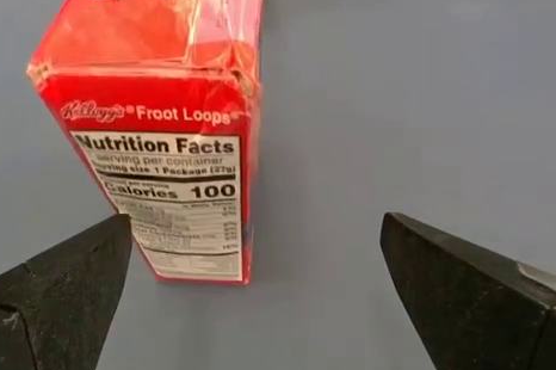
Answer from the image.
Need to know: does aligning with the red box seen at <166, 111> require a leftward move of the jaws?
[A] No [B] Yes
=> B
